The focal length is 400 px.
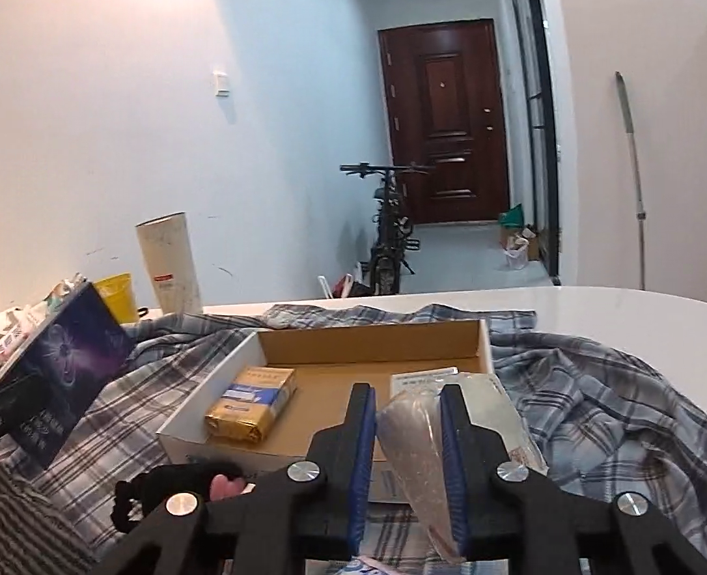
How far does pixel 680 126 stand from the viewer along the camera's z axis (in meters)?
1.052

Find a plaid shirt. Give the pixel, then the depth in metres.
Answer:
[630, 398], 0.238 metres

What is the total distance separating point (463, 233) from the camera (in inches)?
149.00

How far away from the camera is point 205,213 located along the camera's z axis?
126.5cm

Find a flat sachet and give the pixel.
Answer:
[425,376]

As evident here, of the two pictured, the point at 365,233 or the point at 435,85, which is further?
the point at 435,85

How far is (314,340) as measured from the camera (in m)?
0.404

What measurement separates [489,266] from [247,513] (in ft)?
9.592

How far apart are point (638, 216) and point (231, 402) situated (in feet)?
4.917

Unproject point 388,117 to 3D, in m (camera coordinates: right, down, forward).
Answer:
(0.338, -1.779, 3.918)

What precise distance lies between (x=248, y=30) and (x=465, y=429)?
180.4cm

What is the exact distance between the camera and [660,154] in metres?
1.121

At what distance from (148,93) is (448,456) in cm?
123.3

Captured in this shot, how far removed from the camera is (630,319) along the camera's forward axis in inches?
15.37

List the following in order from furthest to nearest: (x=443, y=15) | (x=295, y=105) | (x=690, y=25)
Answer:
(x=443, y=15) > (x=295, y=105) > (x=690, y=25)

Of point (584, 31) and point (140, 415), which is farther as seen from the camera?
point (584, 31)

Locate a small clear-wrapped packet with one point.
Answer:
(422, 457)

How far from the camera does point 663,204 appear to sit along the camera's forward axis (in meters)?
1.178

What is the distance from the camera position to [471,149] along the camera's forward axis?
3.819 meters

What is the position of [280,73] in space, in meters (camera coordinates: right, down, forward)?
(-0.378, -1.027, 1.723)
